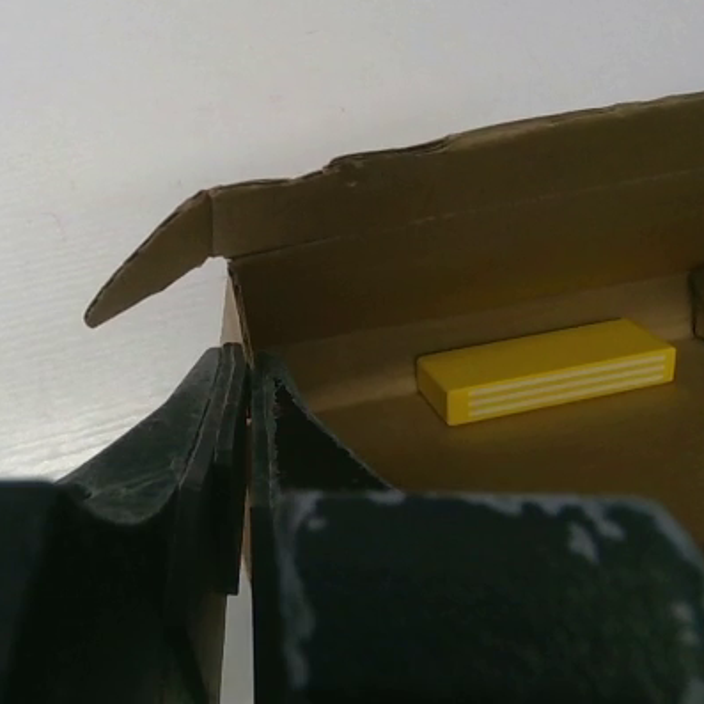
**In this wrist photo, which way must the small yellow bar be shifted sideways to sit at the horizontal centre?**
left

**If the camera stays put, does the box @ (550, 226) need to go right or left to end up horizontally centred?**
left

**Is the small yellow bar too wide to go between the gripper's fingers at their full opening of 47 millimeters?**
no

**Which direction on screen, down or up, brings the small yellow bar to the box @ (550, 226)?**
up

